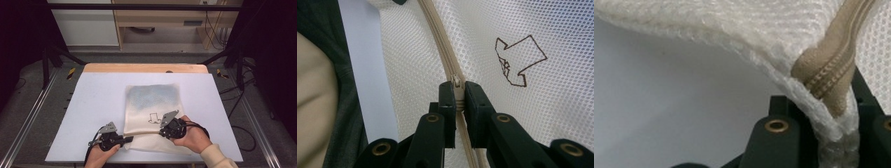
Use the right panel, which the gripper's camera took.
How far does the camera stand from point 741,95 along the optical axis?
0.127m

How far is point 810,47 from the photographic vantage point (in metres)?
0.071

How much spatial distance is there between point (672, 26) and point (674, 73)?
0.149 feet

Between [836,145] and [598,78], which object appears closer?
[836,145]

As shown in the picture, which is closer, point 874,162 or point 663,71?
point 874,162

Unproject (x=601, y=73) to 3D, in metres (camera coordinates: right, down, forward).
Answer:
(-0.055, -0.004, 0.122)

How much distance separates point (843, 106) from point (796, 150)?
20mm

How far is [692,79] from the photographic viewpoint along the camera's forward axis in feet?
0.424

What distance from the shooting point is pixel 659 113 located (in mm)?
119

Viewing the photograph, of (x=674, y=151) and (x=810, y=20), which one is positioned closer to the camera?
(x=810, y=20)

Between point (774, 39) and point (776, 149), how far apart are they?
0.028 meters

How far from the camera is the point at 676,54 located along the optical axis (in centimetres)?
13.3

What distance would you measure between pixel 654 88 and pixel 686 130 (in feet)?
0.075

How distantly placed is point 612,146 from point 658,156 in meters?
0.016

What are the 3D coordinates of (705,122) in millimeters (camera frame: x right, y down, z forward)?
(-14, 16, 121)

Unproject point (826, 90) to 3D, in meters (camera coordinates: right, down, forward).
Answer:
(0.022, 0.002, 0.070)

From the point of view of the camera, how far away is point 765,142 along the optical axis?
0.211 feet

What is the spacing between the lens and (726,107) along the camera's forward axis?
0.126 meters

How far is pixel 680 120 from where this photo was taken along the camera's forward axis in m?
0.120

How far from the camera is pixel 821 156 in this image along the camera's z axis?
7.8 centimetres
